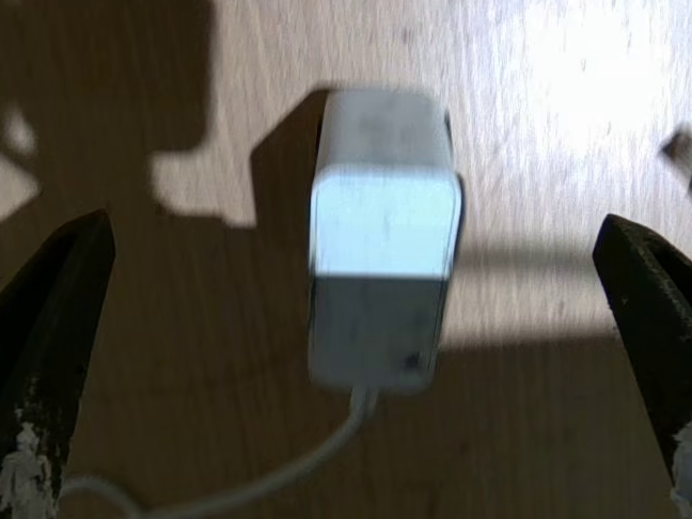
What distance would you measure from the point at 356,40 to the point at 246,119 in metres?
0.037

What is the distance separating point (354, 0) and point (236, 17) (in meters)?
0.032

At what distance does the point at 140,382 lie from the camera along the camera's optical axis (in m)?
0.218

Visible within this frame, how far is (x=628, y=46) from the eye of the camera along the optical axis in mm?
181

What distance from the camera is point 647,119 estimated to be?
0.187 metres

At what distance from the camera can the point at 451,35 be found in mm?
186

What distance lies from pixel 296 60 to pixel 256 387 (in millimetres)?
101

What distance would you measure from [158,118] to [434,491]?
0.149m

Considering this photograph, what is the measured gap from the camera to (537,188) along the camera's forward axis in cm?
19.9

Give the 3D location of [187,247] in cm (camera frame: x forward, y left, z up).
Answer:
(20.5, 4.8, 0.4)

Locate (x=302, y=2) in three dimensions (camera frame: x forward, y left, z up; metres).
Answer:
(0.185, 0.012, 0.068)

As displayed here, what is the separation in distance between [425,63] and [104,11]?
0.087 metres

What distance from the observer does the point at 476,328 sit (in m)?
0.217

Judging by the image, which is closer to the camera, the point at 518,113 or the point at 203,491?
the point at 518,113

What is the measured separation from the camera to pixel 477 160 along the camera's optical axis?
199mm

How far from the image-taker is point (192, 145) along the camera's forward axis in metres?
0.194

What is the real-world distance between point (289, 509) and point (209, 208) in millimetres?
109

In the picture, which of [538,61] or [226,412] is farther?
[226,412]

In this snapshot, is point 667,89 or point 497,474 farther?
point 497,474

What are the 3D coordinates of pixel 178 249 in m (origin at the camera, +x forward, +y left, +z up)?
(0.205, 0.050, 0.003)

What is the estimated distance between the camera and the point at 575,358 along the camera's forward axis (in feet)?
0.719
